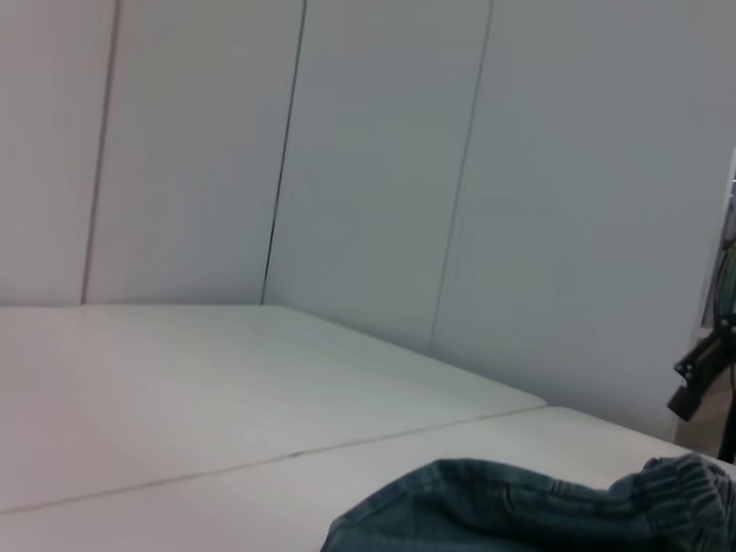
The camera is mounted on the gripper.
Find the depth of the point at <404, 405>.
(A) 13.9 inches (B) 32.6 inches (C) 21.3 inches
B
Find the depth of the point at <377, 36>.
(A) 48.1 inches (B) 77.0 inches
A
Find the depth of the point at <96, 67>.
(A) 84.7 inches (B) 39.8 inches
B
Find the depth of the point at <398, 294>.
(A) 102.6 inches (B) 46.9 inches (C) 151.6 inches (D) 69.4 inches
B
Find the depth of the point at <603, 366>.
(A) 71.9 inches (B) 38.2 inches
B
Find the depth of the point at <492, 344>.
(A) 14.1 inches (B) 42.4 inches (C) 8.1 inches (D) 24.4 inches
B
Would the point at <313, 250> be more than 26 inches from the camera in this shot?
(A) Yes (B) No
A
distance the point at <313, 250> and the point at <377, 36>
(A) 29.6 inches (B) 15.6 inches (C) 8.2 inches
B
